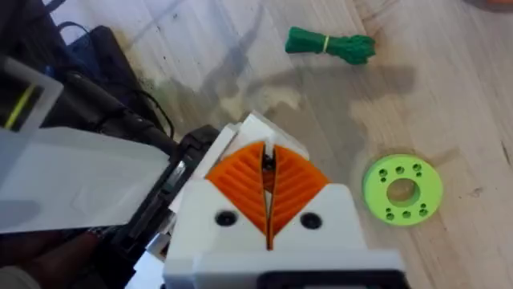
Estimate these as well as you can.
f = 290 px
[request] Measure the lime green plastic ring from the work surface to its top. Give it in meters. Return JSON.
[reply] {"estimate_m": 0.018}
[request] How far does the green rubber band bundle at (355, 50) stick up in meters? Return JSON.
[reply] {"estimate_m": 0.024}
